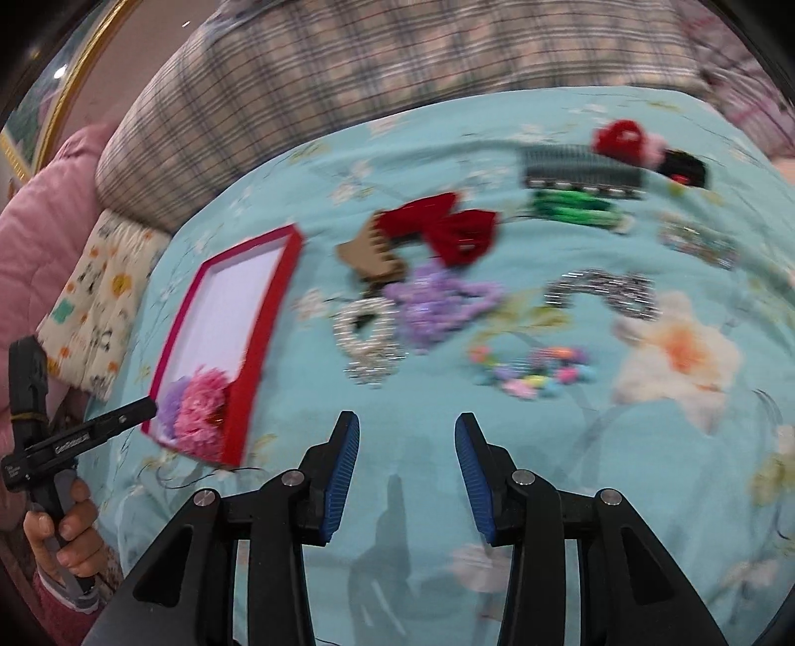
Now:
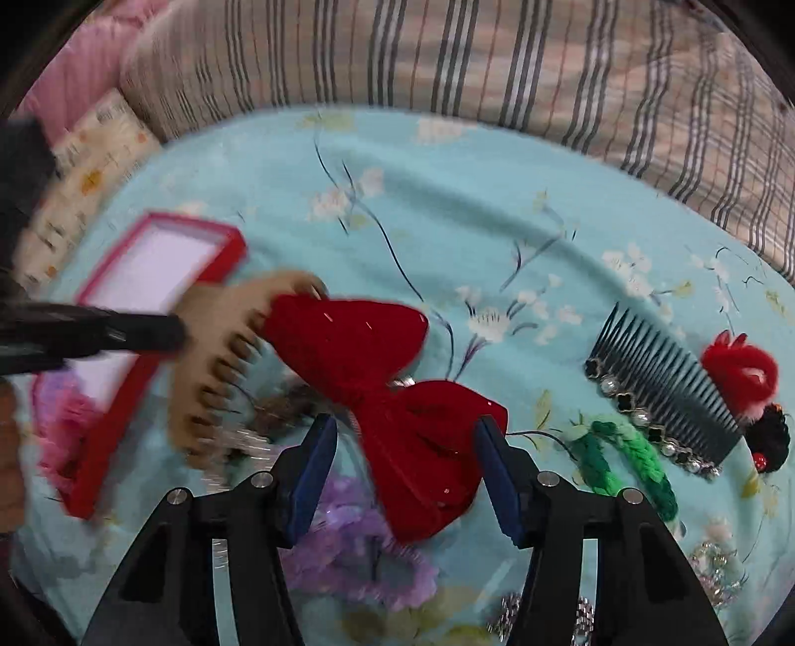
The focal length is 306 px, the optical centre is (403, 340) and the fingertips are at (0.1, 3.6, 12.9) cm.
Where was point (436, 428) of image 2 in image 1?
[457, 225]
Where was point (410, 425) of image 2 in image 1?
[451, 226]
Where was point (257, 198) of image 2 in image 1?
[290, 213]
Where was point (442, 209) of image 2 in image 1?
[413, 161]
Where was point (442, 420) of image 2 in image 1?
[464, 222]
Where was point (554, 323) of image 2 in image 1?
[496, 177]
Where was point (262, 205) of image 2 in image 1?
[298, 214]
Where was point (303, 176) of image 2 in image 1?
[316, 186]
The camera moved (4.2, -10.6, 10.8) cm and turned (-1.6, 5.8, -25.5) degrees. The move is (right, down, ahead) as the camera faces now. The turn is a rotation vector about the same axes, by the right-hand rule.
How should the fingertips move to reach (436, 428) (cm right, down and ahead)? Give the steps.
Match in image 1: (457, 225)
Lens distortion: small
Without the rotation = (457, 225) rotated by (1.6, -5.8, 25.5) degrees = (472, 245)
Disparity in y = 245 - 428 = -183 px
Pixels from centre = 245 - 340 = -95 px
Depth = (focal length × move down - pixels from centre × move ahead) / disparity = (306 × (-10.6) - (-95) × 10.8) / (-183) = (-3243.6 - (-1026)) / (-183) = -2217.6 / (-183) = 12.1 cm
Right of the camera = (x - centre x) × depth / focal length = (436 - 403) × 12.1 / 306 = 1.3 cm
Down from the camera = (y - centre y) × depth / focal length = (428 - 340) × 12.1 / 306 = 3.5 cm
Offset = (right, down, depth) - fingertips = (1.3, 3.5, 12.1) - (0.1, 3.6, 12.9) = (1.2, -0.1, -0.8) cm
Between the fingers? yes
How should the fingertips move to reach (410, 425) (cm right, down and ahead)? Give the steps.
Match in image 1: (451, 226)
Lens distortion: small
Without the rotation = (451, 226) rotated by (1.6, -5.8, 25.5) degrees = (467, 244)
Disparity in y = 244 - 425 = -181 px
Pixels from centre = 244 - 340 = -96 px
Depth = (focal length × move down - pixels from centre × move ahead) / disparity = (306 × (-10.6) - (-96) × 10.8) / (-181) = (-3243.6 - (-1036.8)) / (-181) = -2206.8 / (-181) = 12.2 cm
Right of the camera = (x - centre x) × depth / focal length = (410 - 403) × 12.2 / 306 = 0.3 cm
Down from the camera = (y - centre y) × depth / focal length = (425 - 340) × 12.2 / 306 = 3.4 cm
Offset = (right, down, depth) - fingertips = (0.3, 3.4, 12.2) - (0.1, 3.6, 12.9) = (0.2, -0.2, -0.7) cm
Between the fingers? yes
